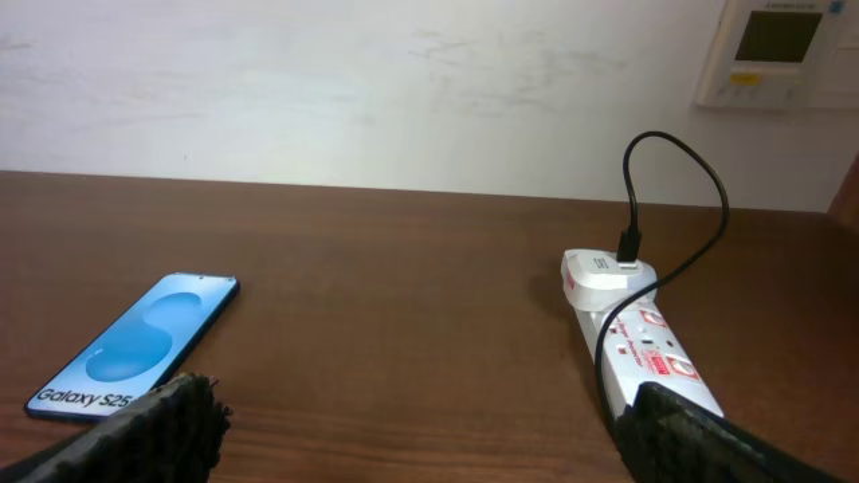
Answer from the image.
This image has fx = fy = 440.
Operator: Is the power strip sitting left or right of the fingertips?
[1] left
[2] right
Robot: 2
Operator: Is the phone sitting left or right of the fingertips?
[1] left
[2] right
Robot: 1
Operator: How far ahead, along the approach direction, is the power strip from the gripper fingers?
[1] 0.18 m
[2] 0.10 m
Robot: 1
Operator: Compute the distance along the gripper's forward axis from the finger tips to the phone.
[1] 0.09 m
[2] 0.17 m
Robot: 2
